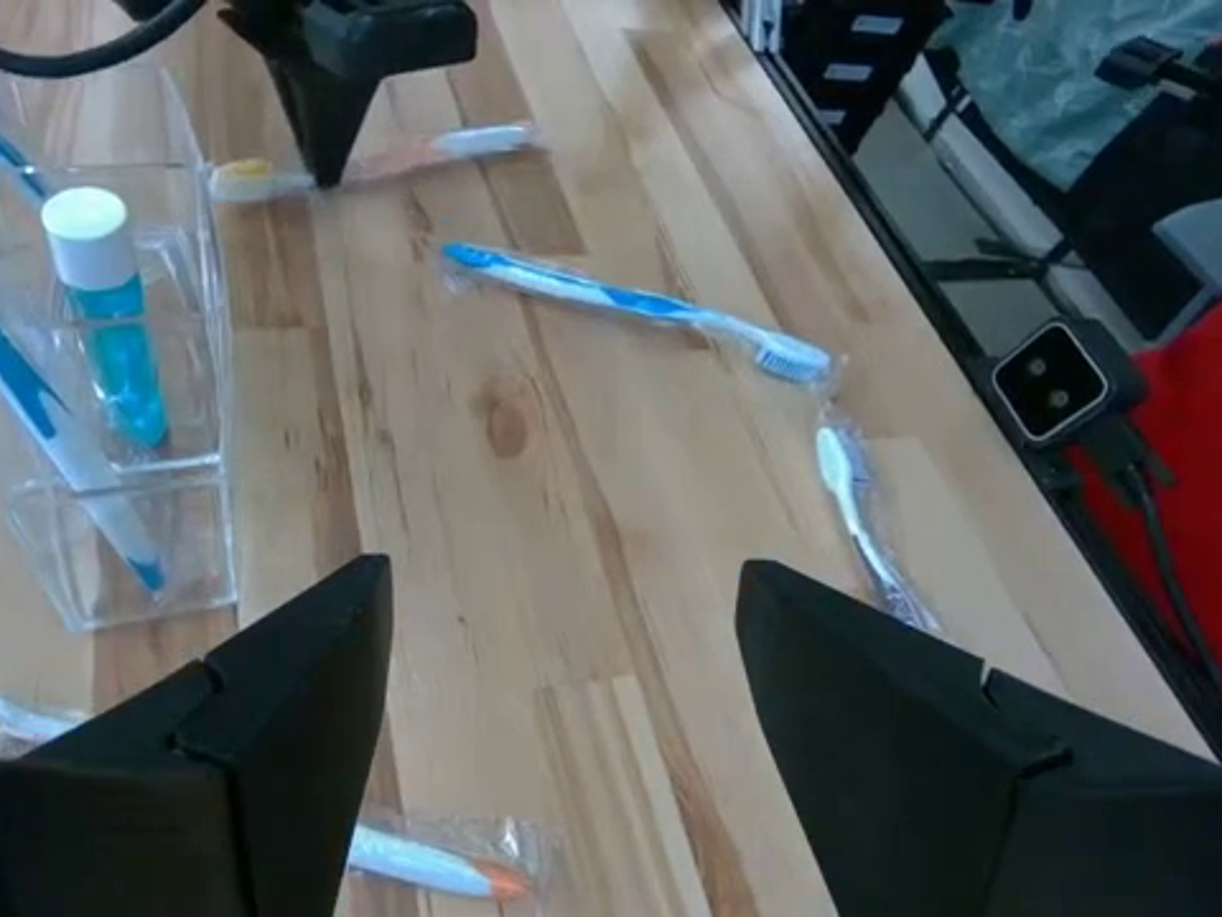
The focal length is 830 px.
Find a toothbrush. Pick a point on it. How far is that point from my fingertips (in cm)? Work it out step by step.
Where the fingertips would meet: pixel (573, 609), depth ≈ 11.0 cm
Toothbrush: pixel (793, 360), depth ≈ 38.1 cm
Forward = object depth − fingertip depth = 38.1 − 11.0 = 27.1 cm
Right of the fingertips ≈ 12.7 cm
Down from the fingertips ≈ -6.7 cm
Distance = √(forward² + right² + down²) = √(27.1² + 12.7² + (-6.7)²) = 30.7 cm
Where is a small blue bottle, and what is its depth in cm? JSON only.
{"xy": [80, 215], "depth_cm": 23.0}
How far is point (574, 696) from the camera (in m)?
0.282
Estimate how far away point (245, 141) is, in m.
0.409
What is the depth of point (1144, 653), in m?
0.343
